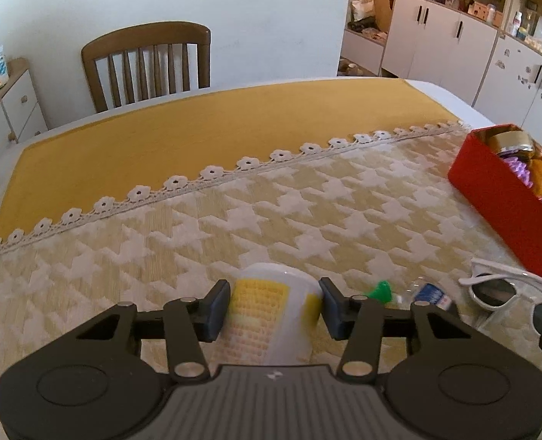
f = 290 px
When the point at (87, 312) and the point at (394, 96) are compared by camera distance, the farther is the point at (394, 96).
Depth-wise, the point at (415, 171) exceeds the point at (238, 323) by 0.173 meters.
The distance of the point at (87, 312) from the point at (338, 162) is about 0.260 meters.
For the point at (365, 34) versus the point at (338, 162), the deeper object is the point at (365, 34).
The estimated depth of the point at (111, 122) from the camera is 0.317 meters.
The point at (365, 34) and the point at (415, 171) are 2.789 meters apart.
